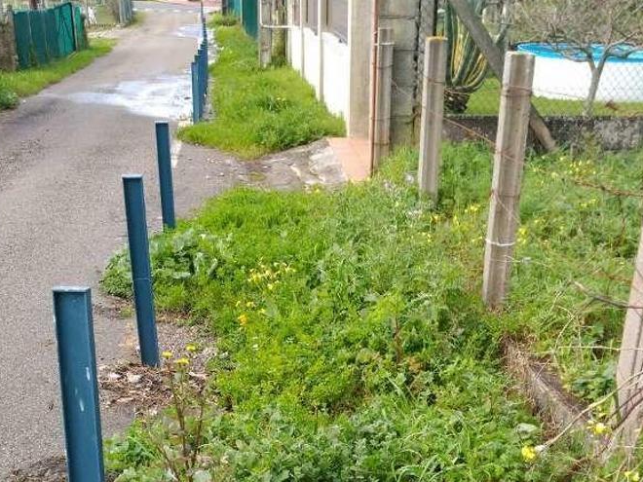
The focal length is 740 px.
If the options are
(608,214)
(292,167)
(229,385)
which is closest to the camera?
(229,385)

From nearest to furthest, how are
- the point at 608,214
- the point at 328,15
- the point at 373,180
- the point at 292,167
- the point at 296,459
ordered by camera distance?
1. the point at 296,459
2. the point at 608,214
3. the point at 373,180
4. the point at 292,167
5. the point at 328,15

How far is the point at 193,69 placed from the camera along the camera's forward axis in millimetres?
11064

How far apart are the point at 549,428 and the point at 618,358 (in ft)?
1.40

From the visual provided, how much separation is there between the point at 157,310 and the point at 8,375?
41.6 inches

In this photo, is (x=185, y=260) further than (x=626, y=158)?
No

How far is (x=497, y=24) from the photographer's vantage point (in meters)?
8.88

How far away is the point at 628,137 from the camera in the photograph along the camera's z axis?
7.39 m

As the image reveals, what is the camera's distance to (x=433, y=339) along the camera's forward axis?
389cm

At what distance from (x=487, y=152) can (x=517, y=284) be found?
313cm

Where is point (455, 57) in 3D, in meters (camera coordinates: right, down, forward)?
(1.59, -2.17, 8.71)

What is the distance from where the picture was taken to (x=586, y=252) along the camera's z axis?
4.52 metres

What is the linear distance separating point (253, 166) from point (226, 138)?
1079 millimetres

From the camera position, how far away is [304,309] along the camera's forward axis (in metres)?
4.54

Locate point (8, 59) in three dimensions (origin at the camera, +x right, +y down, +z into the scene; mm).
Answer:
(-6950, -4028, 16772)

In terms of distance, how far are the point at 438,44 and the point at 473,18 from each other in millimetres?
1534

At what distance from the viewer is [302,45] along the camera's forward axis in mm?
14487

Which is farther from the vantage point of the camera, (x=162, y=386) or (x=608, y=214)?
(x=608, y=214)

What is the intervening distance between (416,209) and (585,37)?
12.8 ft

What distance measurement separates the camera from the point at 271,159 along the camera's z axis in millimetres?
9126

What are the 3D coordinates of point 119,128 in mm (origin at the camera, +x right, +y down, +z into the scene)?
(-3077, -1723, 11425)

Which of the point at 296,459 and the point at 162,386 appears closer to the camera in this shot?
the point at 296,459

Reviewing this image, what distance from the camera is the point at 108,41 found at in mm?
27163
